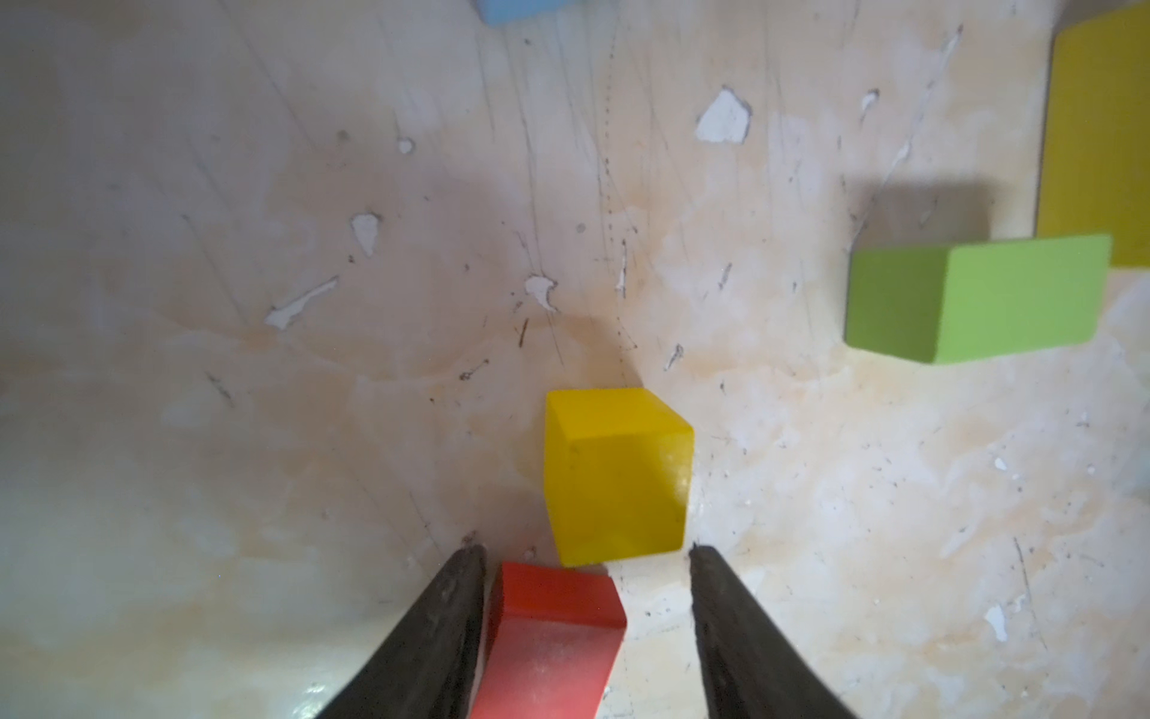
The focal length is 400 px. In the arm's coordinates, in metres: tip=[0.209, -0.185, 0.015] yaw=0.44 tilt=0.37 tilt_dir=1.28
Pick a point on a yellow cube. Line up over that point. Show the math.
Yellow cube: pixel (620, 443)
Going straight down, the gripper lands at: (578, 572)
Offset right in the image ≈ 0.004 m
Offset up in the image ≈ 0.038 m
Image right, in the arm's axes = (cos(yaw), sin(yaw)) = (cos(0.44), sin(0.44)) = (0.905, 0.426)
Image up, in the arm's axes = (-sin(yaw), cos(yaw)) = (-0.426, 0.905)
Move = offset right × image right + offset up × image up = 0.004 × (0.905, 0.426) + 0.038 × (-0.426, 0.905) = (-0.013, 0.036) m
New position = tip + move = (0.209, -0.185) + (-0.013, 0.036) = (0.196, -0.149) m
Length of the move = √((-0.013)² + 0.036²) = 0.038 m
Lined up before moving (within 0.02 m)? 0.038 ≥ 0.02, so no
